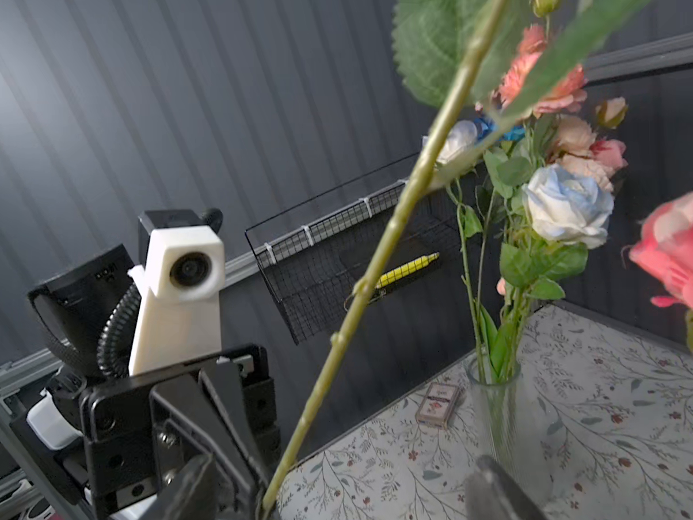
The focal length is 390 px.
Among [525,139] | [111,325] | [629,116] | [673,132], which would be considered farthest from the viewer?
[629,116]

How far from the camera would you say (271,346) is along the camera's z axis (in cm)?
73.4

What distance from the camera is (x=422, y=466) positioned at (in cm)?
64.7

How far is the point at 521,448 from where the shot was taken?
1.690 feet

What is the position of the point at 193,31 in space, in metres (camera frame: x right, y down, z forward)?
(-0.234, -0.326, 0.587)

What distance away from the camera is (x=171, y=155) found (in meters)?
0.611

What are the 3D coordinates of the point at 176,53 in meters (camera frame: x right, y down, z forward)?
(-0.259, -0.295, 0.585)

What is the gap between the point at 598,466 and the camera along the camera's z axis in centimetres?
55.0

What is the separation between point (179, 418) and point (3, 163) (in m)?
0.577

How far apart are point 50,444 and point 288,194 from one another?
458mm

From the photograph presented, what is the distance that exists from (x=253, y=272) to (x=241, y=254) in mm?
36

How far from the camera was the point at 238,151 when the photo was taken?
645 millimetres

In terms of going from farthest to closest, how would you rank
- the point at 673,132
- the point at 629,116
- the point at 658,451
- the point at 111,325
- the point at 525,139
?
1. the point at 629,116
2. the point at 673,132
3. the point at 658,451
4. the point at 525,139
5. the point at 111,325

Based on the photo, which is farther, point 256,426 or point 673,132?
point 673,132

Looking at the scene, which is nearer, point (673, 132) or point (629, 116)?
point (673, 132)

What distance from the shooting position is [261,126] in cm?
65.0

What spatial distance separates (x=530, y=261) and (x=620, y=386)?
0.425m

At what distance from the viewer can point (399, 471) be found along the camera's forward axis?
2.150 feet

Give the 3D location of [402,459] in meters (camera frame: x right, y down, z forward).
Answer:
(0.096, 0.323, 0.673)

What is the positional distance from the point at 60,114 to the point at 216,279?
52.6 cm

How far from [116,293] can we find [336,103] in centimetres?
53.0

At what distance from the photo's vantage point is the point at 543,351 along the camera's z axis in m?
0.780
